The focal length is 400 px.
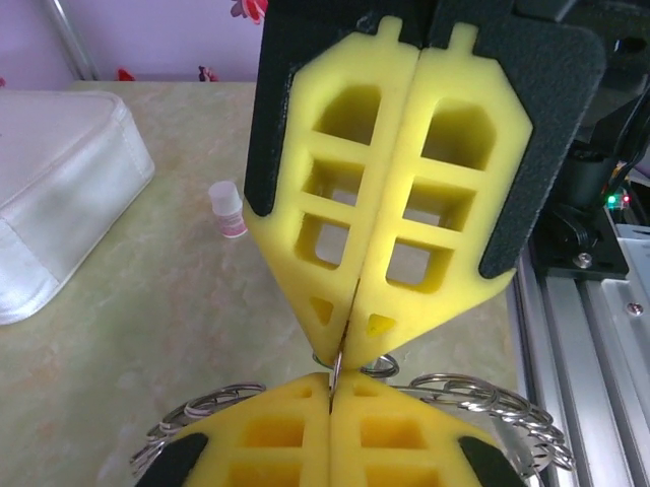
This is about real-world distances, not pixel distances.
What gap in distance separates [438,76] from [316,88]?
21 millimetres

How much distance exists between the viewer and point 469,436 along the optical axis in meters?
0.063

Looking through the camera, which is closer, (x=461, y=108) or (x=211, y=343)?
(x=461, y=108)

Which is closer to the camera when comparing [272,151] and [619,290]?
[272,151]

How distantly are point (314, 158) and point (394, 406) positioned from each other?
0.159 feet

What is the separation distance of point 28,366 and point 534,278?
0.415 meters

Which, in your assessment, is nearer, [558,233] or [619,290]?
[619,290]

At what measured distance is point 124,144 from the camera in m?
0.423

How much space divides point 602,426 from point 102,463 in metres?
0.318

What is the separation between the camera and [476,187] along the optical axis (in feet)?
0.223

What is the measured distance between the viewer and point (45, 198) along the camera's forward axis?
1.100 feet

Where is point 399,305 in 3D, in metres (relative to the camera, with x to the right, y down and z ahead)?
(0.014, 0.012, 0.078)

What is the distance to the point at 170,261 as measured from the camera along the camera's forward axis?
0.378 m

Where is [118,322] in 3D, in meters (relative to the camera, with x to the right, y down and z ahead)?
(-0.174, 0.066, 0.333)

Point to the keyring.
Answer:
(477, 394)

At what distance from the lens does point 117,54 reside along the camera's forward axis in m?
0.732

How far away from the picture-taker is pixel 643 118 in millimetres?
276

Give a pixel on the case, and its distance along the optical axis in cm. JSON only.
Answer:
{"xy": [51, 194], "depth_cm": 34.0}

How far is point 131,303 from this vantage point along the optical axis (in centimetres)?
34.5
